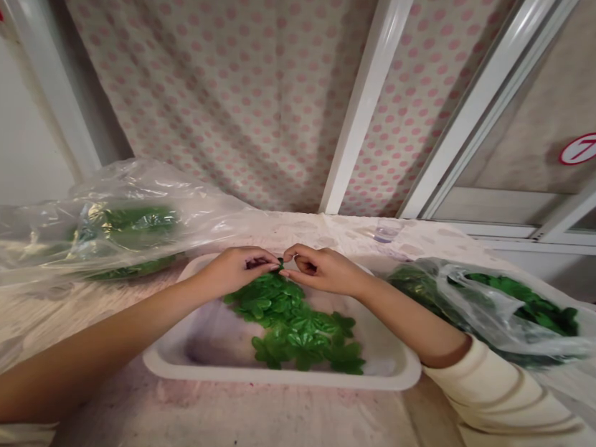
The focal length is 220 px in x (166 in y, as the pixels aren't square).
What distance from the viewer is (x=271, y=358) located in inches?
10.67

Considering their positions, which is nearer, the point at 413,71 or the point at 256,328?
the point at 256,328

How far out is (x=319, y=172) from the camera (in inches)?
30.98

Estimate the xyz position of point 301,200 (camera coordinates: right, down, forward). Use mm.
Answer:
(9, -120, 888)

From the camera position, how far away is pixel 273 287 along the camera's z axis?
32.8 cm

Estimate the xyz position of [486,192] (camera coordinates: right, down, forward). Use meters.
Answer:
(1.231, -0.271, 1.674)

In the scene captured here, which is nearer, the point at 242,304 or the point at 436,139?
the point at 242,304

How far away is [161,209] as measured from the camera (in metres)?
0.315

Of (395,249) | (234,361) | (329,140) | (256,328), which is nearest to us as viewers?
(234,361)

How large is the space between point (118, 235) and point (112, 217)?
37mm

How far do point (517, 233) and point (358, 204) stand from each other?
2.058 ft

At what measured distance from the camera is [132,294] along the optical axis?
0.334 metres

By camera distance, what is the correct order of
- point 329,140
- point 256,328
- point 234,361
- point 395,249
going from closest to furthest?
point 234,361
point 256,328
point 395,249
point 329,140

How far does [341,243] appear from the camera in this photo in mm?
575

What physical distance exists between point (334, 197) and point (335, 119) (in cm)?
30.4

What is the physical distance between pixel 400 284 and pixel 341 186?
45.6 centimetres

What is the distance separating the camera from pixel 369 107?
594mm

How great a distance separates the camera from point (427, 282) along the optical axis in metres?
0.348

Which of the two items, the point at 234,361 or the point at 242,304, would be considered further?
the point at 242,304

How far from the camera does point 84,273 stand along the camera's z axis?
0.285 m

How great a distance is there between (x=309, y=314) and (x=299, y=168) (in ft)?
2.029

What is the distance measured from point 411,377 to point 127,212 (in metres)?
0.421

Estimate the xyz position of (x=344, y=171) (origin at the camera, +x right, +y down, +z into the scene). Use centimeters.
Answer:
(13.2, -20.5, 69.5)
